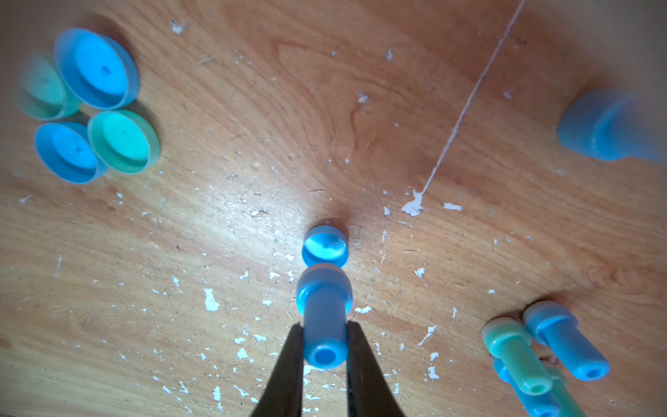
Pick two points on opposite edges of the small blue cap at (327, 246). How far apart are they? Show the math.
True span ≈ 2.4 cm
Edges: (303, 246), (347, 246)
Span in the image = 347 − 303 = 44 px
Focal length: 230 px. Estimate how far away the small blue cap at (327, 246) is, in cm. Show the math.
Depth = focal length × true span ÷ span in the image = 230 × 2.4 ÷ 44 = 12.5 cm
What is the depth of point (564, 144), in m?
0.11
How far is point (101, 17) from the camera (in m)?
0.09
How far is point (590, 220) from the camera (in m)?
0.13
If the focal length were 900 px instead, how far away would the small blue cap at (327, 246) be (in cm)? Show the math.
Depth = focal length × true span ÷ span in the image = 900 × 2.4 ÷ 44 = 49.1 cm
